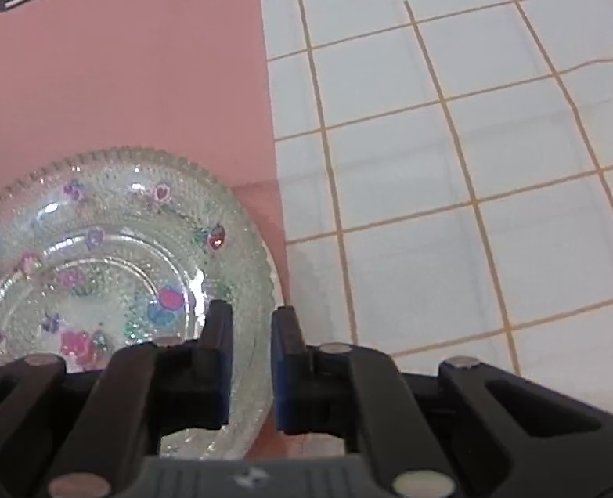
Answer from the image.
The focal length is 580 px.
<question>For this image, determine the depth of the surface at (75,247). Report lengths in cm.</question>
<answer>19.6</answer>
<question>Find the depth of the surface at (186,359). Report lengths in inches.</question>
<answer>3.9</answer>
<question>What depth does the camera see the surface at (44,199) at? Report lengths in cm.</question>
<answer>20.3</answer>
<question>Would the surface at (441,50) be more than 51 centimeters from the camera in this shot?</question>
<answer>No.</answer>
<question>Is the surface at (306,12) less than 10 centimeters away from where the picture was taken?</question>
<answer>No.</answer>
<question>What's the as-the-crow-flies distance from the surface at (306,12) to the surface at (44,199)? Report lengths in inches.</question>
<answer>5.9</answer>
